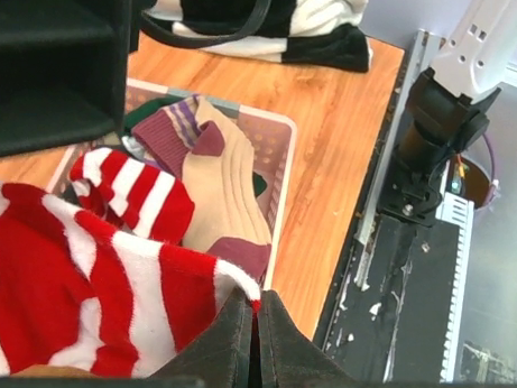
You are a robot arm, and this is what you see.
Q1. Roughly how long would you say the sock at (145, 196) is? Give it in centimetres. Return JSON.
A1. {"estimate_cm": 10.5}

